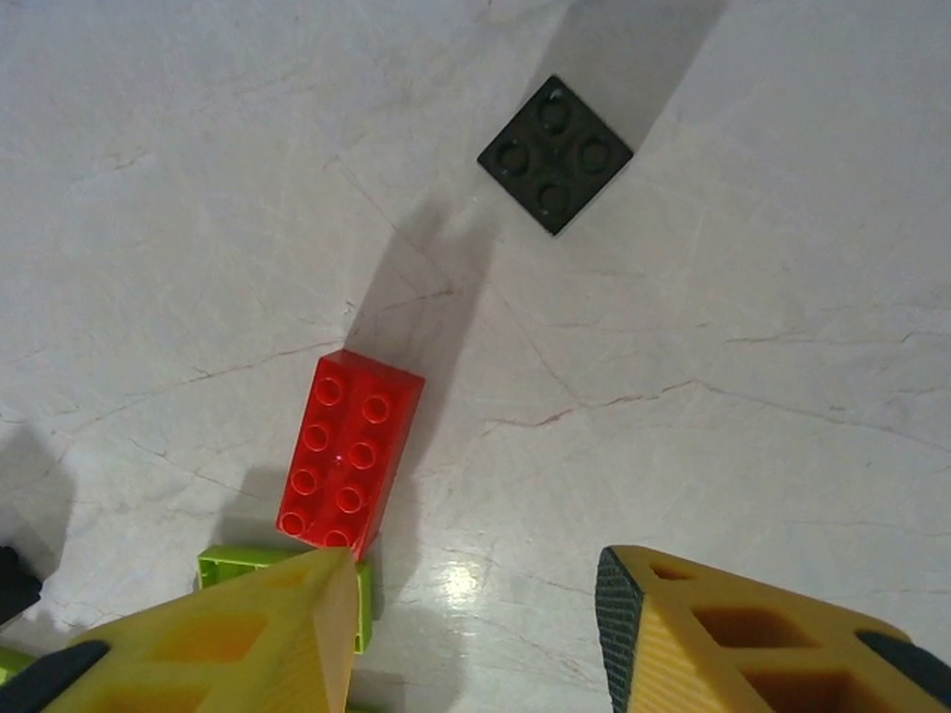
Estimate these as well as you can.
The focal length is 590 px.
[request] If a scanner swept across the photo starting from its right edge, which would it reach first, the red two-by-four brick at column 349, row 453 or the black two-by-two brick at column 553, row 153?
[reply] the black two-by-two brick
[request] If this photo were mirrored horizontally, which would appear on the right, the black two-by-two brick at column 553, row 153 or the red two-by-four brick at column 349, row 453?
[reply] the red two-by-four brick
